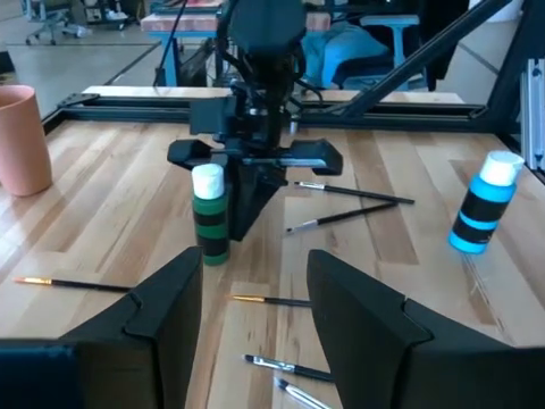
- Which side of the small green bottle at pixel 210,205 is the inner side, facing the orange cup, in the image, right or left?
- left
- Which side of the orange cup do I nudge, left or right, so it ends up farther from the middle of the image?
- right
